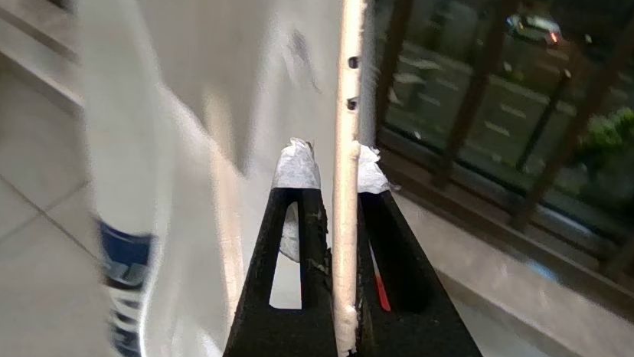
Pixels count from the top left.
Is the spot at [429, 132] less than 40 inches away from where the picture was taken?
yes
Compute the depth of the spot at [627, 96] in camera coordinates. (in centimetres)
59.4 centimetres
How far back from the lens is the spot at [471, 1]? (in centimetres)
62.2 centimetres
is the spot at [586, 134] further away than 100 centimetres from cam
no
